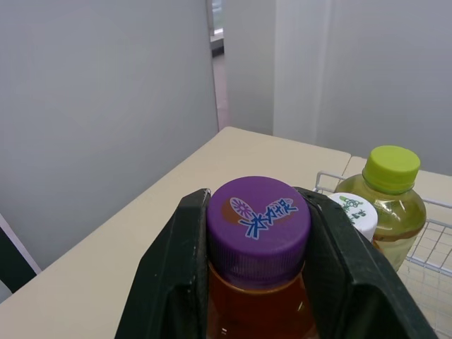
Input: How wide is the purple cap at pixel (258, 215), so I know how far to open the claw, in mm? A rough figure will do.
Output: 27 millimetres.
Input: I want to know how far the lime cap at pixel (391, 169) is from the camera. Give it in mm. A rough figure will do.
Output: 177 millimetres.
